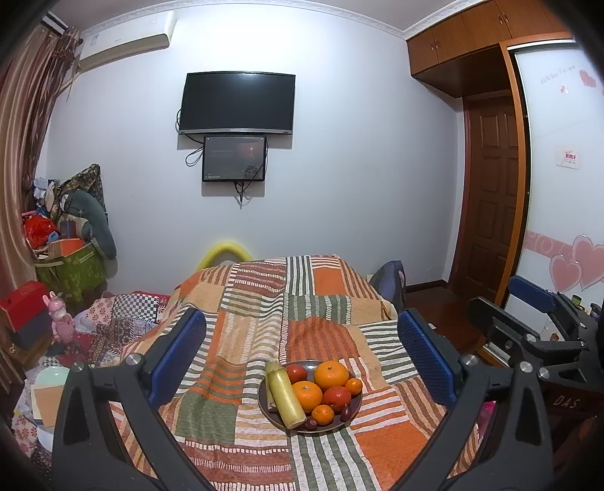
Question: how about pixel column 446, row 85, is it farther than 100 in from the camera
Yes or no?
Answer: no

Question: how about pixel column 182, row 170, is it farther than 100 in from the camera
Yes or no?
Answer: no

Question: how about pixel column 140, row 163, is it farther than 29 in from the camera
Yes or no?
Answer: yes

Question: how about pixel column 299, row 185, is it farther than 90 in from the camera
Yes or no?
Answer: no

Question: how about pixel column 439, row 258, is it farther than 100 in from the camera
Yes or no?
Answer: no

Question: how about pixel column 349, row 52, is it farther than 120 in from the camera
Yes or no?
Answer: no

